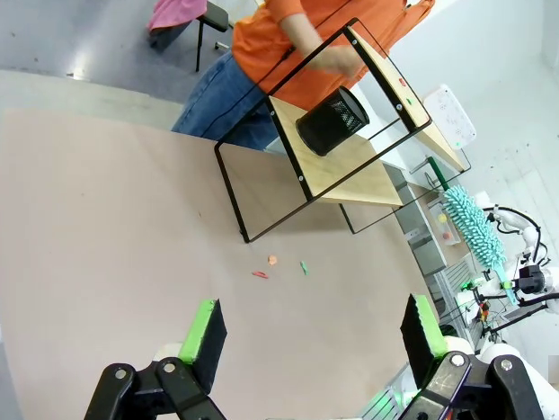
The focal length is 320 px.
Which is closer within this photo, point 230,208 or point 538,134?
point 230,208

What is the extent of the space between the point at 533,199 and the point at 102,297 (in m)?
3.836

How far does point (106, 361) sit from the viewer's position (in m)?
0.313

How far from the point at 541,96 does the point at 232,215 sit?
4.040m

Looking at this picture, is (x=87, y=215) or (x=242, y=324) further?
(x=242, y=324)

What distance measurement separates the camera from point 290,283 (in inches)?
24.59

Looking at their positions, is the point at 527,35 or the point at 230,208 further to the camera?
the point at 527,35

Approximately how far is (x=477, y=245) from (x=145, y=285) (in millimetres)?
821

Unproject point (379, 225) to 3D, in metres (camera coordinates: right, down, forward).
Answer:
(0.365, 0.054, 1.142)

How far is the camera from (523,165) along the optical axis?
287.5 cm

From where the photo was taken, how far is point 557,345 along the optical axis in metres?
2.293

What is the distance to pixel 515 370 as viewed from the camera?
0.244 feet

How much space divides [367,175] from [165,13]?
4.643 feet

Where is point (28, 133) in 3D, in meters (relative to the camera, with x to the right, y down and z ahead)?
(-0.376, -0.120, 0.374)

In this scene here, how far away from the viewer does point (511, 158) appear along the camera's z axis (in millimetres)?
2969

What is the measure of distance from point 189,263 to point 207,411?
0.427m

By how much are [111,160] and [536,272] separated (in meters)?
1.132

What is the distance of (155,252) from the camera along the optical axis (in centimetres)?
44.9

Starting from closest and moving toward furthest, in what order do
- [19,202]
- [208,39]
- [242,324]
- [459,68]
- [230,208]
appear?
[19,202], [242,324], [230,208], [208,39], [459,68]

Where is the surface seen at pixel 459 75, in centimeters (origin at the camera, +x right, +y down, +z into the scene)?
(181.9, -140.3, 276.6)

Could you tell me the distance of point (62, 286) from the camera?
0.322 meters

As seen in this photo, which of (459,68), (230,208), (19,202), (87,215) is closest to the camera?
(19,202)

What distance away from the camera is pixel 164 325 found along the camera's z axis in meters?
0.396
